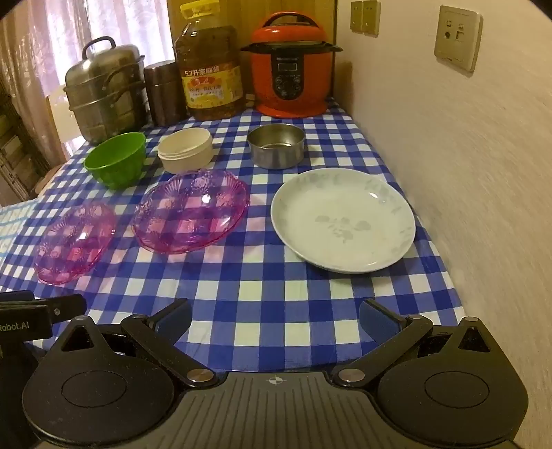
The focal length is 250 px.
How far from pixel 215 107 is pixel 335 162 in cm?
36.2

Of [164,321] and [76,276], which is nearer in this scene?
[164,321]

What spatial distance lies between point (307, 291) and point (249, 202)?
0.592ft

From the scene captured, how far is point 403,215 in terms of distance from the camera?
1.119ft

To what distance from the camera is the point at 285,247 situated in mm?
347

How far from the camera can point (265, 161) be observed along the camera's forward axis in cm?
45.9

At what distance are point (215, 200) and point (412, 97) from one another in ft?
1.24

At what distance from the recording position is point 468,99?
0.21 metres

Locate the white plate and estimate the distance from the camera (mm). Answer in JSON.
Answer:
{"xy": [343, 219], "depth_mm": 366}

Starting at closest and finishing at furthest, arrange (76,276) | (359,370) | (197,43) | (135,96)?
(359,370)
(76,276)
(197,43)
(135,96)

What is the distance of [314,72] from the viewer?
1.708 ft

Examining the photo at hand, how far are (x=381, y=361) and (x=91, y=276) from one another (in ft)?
1.36

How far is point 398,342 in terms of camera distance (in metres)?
0.07

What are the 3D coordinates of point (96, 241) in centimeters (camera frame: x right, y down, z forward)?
(-31.2, 0.4, 37.3)

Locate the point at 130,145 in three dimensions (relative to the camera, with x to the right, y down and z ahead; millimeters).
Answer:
(-333, -216, 499)

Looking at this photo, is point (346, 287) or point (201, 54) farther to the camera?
point (201, 54)

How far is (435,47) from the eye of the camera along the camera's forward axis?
0.765ft

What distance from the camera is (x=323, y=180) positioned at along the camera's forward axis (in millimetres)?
408
